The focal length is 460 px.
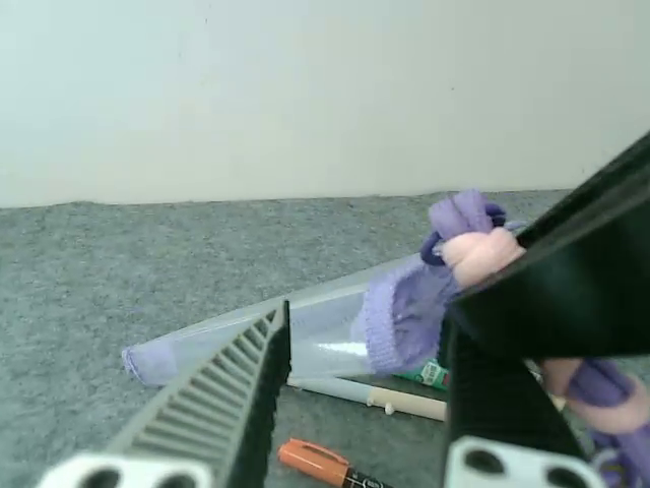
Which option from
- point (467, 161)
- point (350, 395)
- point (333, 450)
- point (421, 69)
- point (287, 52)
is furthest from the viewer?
point (467, 161)

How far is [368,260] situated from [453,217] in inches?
12.97

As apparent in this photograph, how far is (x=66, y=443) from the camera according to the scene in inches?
10.34

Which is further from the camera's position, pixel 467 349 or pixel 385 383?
pixel 385 383

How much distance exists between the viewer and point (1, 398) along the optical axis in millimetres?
280

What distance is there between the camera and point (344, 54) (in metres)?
0.449

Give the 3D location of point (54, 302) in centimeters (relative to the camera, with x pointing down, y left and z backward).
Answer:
(4.5, 20.5, -35.1)

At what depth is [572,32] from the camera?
49.0cm

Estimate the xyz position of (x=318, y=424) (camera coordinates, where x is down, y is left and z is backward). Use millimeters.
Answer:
(115, 3, -291)

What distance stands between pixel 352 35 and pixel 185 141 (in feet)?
0.635

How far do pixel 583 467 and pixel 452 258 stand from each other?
0.053 m

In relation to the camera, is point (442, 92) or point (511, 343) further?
point (442, 92)

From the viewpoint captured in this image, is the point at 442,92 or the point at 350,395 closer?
the point at 350,395

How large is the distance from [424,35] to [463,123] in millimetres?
114

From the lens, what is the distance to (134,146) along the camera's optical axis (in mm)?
448

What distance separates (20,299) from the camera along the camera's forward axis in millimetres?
348

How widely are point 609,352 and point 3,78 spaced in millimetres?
473

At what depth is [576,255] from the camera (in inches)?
2.79

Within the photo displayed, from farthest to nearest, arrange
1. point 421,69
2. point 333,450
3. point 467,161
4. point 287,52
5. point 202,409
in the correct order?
point 467,161
point 421,69
point 287,52
point 333,450
point 202,409

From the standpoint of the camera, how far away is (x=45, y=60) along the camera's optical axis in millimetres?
389

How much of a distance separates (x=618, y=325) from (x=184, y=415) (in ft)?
0.248

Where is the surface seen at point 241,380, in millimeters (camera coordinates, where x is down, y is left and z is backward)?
(29, 18, -98)

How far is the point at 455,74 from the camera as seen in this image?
48.7cm
